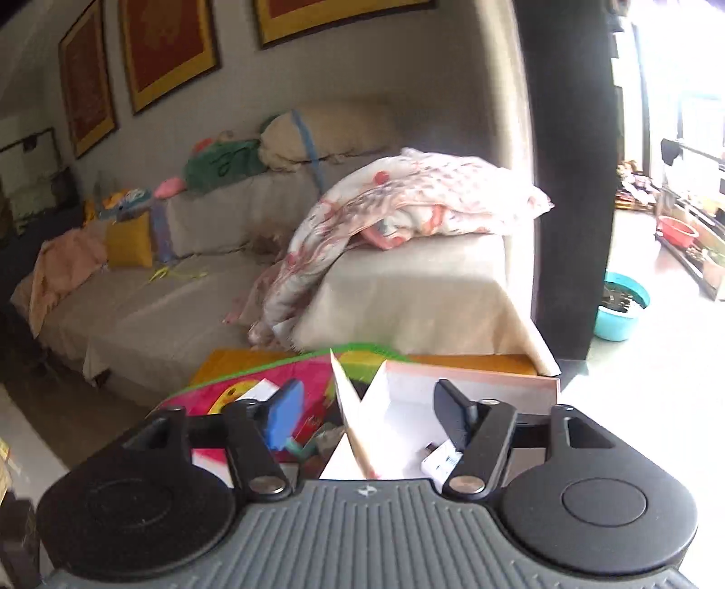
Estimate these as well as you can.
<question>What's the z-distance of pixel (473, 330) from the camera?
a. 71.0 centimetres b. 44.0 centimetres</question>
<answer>b. 44.0 centimetres</answer>
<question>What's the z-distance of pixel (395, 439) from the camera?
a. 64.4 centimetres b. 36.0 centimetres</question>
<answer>b. 36.0 centimetres</answer>
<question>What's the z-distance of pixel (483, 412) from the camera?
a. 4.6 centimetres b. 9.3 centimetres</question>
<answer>b. 9.3 centimetres</answer>
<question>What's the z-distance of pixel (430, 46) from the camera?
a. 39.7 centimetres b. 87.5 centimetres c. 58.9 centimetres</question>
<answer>b. 87.5 centimetres</answer>
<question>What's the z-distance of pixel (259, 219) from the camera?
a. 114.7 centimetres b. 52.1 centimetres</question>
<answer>a. 114.7 centimetres</answer>
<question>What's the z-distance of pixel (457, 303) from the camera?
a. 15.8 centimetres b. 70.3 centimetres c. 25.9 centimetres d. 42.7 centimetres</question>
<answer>d. 42.7 centimetres</answer>
